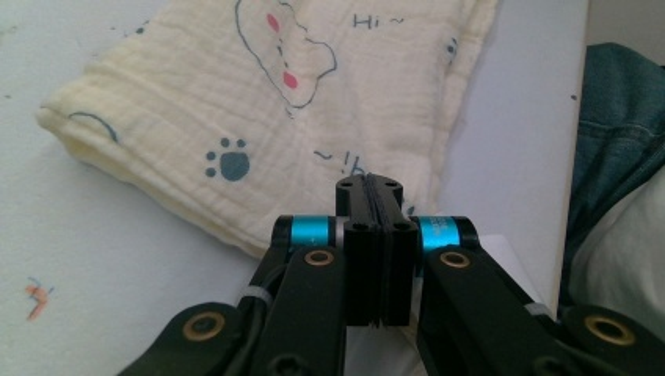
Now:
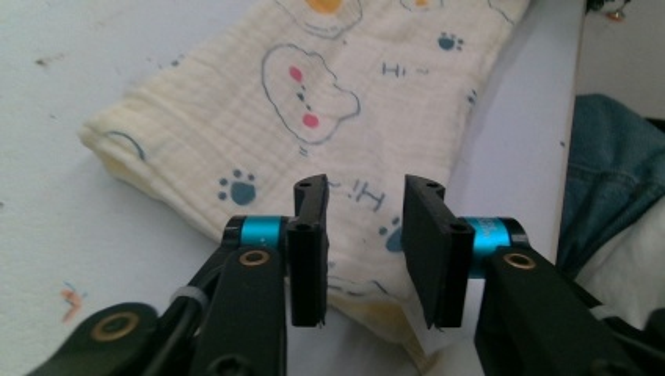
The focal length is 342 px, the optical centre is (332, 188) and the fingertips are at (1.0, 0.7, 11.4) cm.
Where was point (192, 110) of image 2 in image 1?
[164, 79]
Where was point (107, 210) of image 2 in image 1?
[73, 197]
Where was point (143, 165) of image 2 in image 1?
[117, 147]
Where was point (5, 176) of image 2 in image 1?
out of view
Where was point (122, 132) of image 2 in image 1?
[89, 113]
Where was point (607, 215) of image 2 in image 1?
[620, 173]
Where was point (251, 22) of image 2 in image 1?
out of view
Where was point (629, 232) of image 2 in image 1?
[643, 190]
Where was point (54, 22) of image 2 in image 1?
out of view
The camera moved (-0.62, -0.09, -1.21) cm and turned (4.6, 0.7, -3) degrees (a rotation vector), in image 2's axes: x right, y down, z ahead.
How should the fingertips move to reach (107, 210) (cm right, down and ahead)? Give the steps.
Same point in image 1: (73, 197)
Lens distortion: small
Without the rotation = (73, 197) rotated by (-4.6, -0.7, 3) degrees = (65, 211)
Disparity in x = 65 - 107 = -42 px
Pixels from centre = 65 - 332 = -267 px
Depth = (focal length * move right - pixels from centre * move ahead) / disparity = (342 * (-0.62) - (-267) * (-1.21)) / (-42) = (-212.04 - 323.07) / (-42) = -535.11 / (-42) = 12.7 cm
Right of the camera = (x - centre x) * depth / focal length = (107 - 332) * 12.7 / 342 = -8.4 cm
Down from the camera = (y - centre y) * depth / focal length = (210 - 188) * 12.7 / 342 = 0.8 cm
From the fingertips = (right, down, depth) - fingertips = (-8.4, 0.8, 12.7) - (1.0, 0.7, 11.4) = (-9.4, 0.1, 1.3) cm
If I closed now, would that point be between the fingertips? no
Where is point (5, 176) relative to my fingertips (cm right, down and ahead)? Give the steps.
Same point in image 1: out of view, so can't triangulate
Depth by eye ~ 13.7 cm
Right of the camera ~ -13.3 cm
Down from the camera ~ -0.5 cm
From the fingertips = (right, down, depth) - fingertips = (-13.3, -0.5, 13.7) - (1.0, 0.7, 11.4) = (-14.3, -1.2, 2.3) cm
If I closed now, would that point be between the fingertips? no
